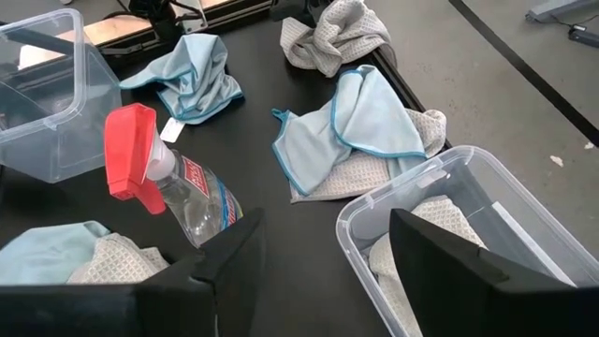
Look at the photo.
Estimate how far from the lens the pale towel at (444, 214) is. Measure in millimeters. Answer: roughly 354 millimeters
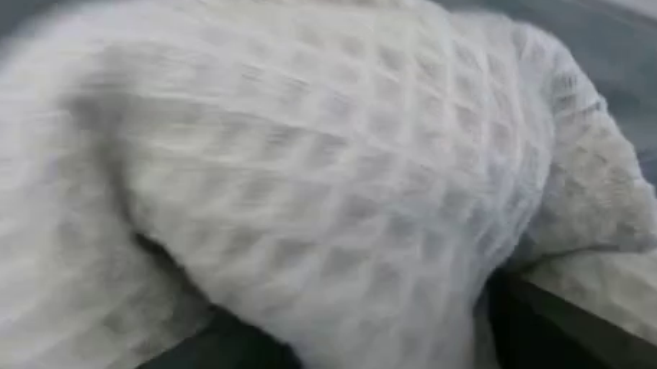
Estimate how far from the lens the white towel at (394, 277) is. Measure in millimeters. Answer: roughly 72 millimeters
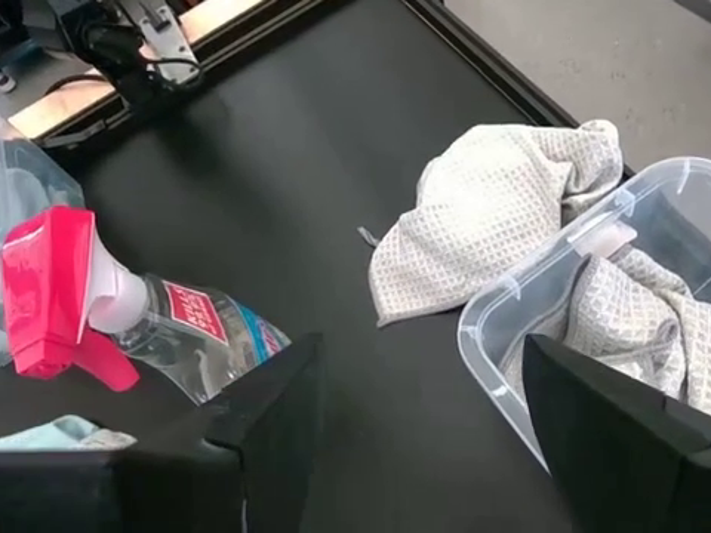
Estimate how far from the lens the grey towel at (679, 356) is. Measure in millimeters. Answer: roughly 260 millimeters
